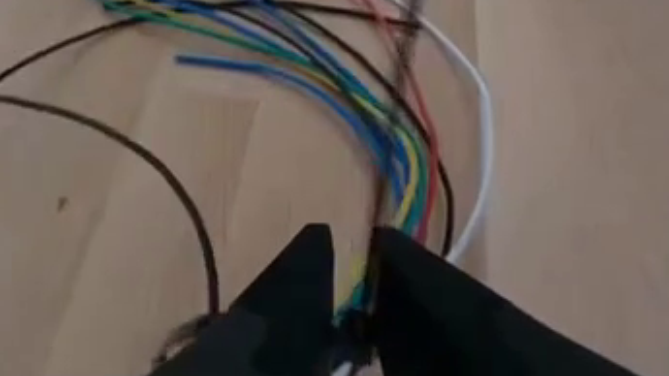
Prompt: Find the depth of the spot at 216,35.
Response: 26.4 cm

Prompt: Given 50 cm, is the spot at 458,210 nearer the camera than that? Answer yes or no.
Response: yes

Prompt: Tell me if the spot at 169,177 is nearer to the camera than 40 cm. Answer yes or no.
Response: yes

